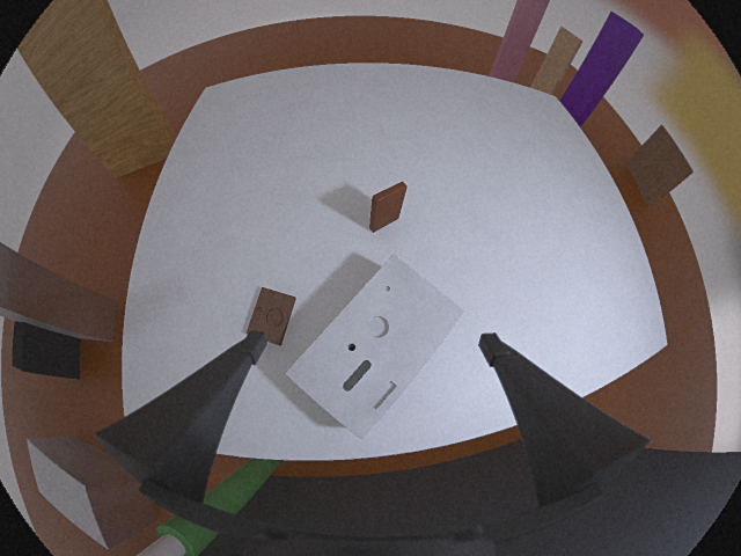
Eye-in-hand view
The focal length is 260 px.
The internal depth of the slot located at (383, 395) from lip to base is 0.2 in.
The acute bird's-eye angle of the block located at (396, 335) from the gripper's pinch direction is 50°.
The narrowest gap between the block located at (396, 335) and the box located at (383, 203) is 2.7 in.
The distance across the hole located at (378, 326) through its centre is 1.1 in.
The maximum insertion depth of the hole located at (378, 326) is 0.2 in.
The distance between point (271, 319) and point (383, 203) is 9.3 in.
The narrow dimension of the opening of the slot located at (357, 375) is 0.5 in.
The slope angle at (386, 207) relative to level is 90°.
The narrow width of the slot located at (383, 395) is 0.4 in.
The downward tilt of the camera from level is 71°.
